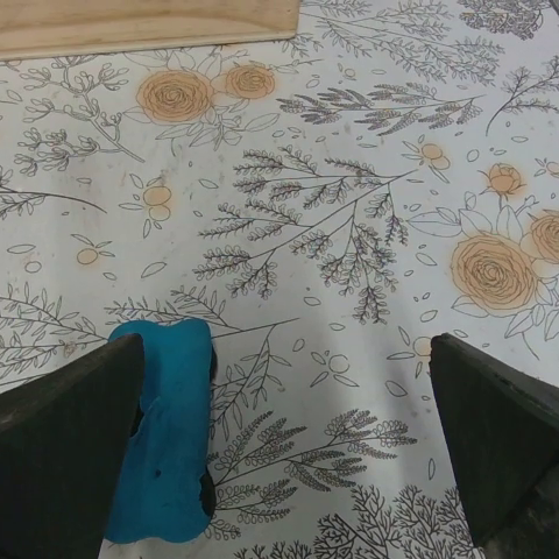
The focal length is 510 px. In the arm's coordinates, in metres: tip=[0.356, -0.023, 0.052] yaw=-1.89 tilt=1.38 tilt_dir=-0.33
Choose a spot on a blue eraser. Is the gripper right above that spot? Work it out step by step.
Blue eraser: pixel (157, 511)
Going straight down, the gripper lands at: (277, 393)
Error right in the picture ≈ -0.036 m
Error up in the picture ≈ -0.044 m
Picture right, in the arm's axes = (cos(yaw), sin(yaw)) = (cos(-1.89), sin(-1.89)) = (-0.314, -0.949)
Picture up, in the arm's axes = (-sin(yaw), cos(yaw)) = (0.949, -0.314)
Move = error right × picture right + error up × picture up = -0.036 × (-0.314, -0.949) + (-0.044) × (0.949, -0.314) = (-0.030, 0.048) m
Target = tip + move = (0.356, -0.023) + (-0.030, 0.048) = (0.326, 0.025) m
Distance to move = √((-0.030)² + 0.048²) = 0.057 m
Lined up (within 0.02 m)? 0.057 ≥ 0.02, so no
